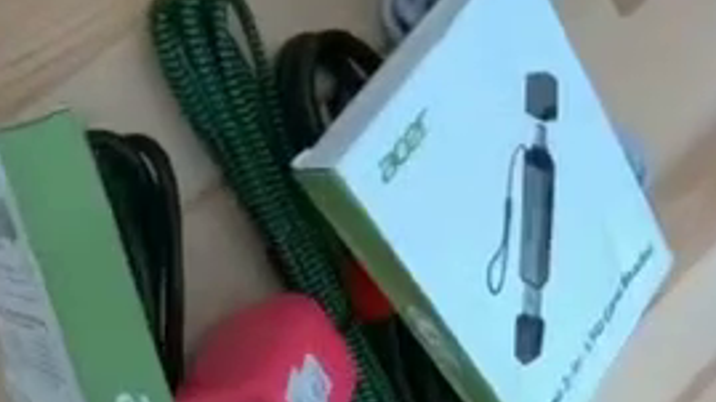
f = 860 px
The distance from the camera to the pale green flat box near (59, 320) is 13.2 centimetres.
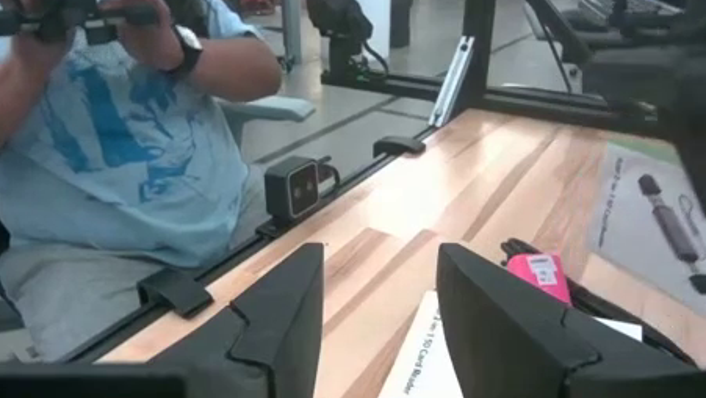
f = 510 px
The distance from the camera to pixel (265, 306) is 7.5 centimetres.
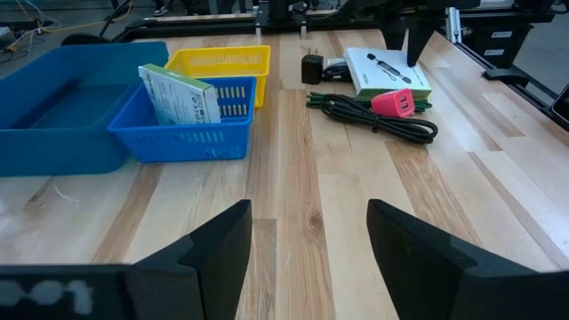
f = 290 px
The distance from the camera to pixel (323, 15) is 72.3 centimetres.
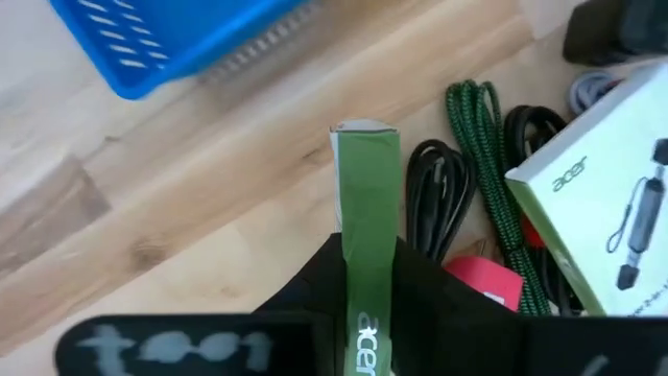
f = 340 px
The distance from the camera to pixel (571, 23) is 18.3 centimetres.
